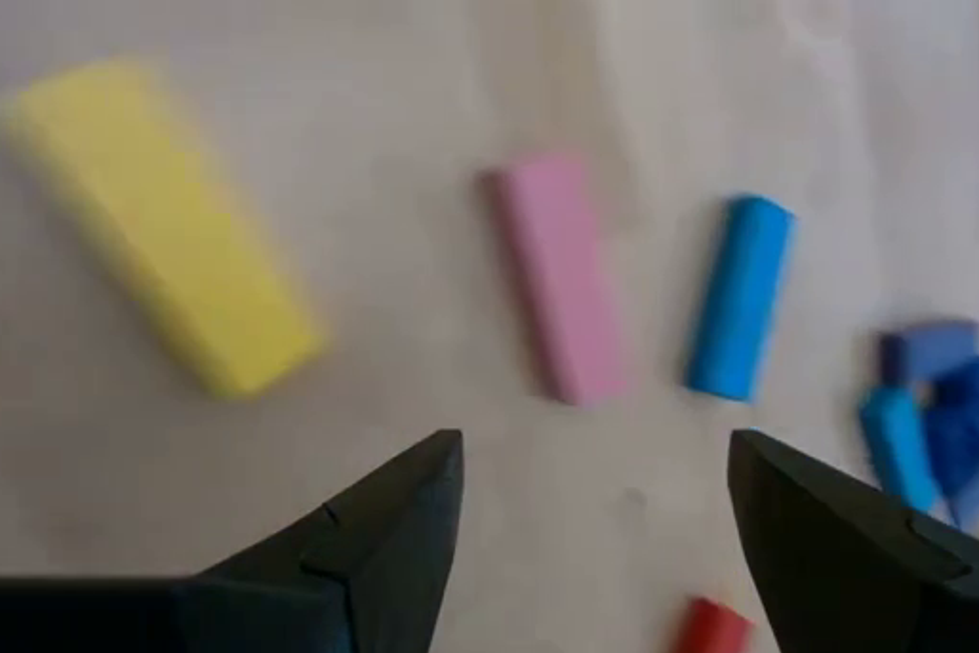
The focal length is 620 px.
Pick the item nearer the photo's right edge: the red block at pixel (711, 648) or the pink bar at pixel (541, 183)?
the red block

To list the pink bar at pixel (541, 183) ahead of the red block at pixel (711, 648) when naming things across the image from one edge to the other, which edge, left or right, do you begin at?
left

